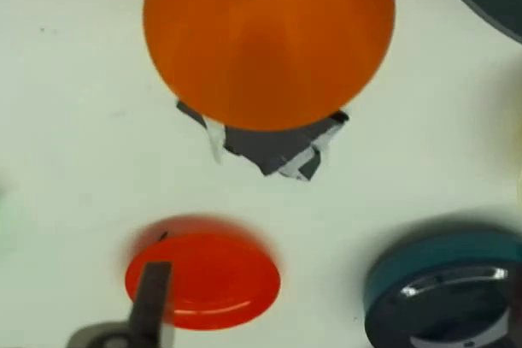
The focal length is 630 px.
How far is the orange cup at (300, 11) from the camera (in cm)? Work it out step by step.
Actual size ≈ 7.3 cm
Edge pixels: (143, 11), (394, 11)
Size in pixels = 394 - 143 = 251 px
Distance from the camera = focal length · actual size / size in pixels = 630 · 7.3 / 251 = 18.3 cm
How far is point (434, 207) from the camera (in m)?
0.351
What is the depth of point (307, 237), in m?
0.373
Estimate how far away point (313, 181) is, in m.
0.341
